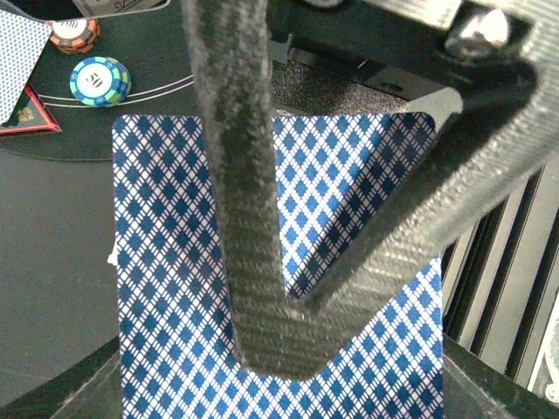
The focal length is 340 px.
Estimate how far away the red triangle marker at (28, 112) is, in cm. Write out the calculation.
Physical size ~ 3.8 cm
Opposite edges: (26, 86), (30, 132)
Apparent size = sqrt((30 - 26)**2 + (132 - 86)**2) = 46 px
Distance from the camera = focal length * physical size / apparent size = 340 * 3.8 / 46 = 28.1 cm
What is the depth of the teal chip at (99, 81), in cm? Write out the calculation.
Physical size ~ 4.8 cm
Opposite edges: (69, 81), (131, 81)
Apparent size = 131 - 69 = 62 px
Distance from the camera = focal length * physical size / apparent size = 340 * 4.8 / 62 = 26.3 cm
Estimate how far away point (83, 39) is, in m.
0.270
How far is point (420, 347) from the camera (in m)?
0.065
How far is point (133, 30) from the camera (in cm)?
28.4
